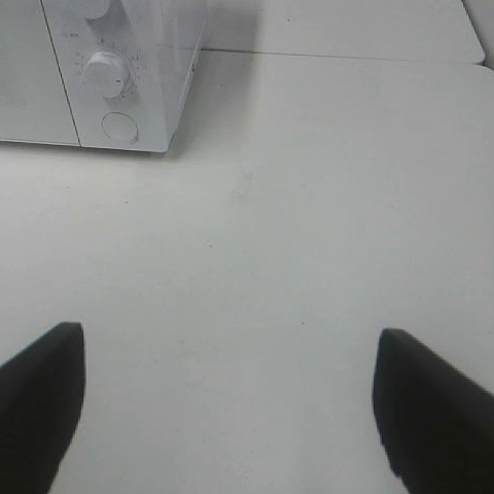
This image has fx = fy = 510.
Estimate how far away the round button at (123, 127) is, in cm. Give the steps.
Physical span ≈ 3.6 cm
Edges: (102, 123), (138, 131)
Apparent span = √((138 - 102)² + (131 - 123)²) = 37 px
Depth = focal length · physical span / apparent span = 510 · 3.6 / 37 = 49.6 cm
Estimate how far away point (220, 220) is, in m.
0.482
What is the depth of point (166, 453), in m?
0.338
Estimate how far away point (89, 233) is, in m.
0.471
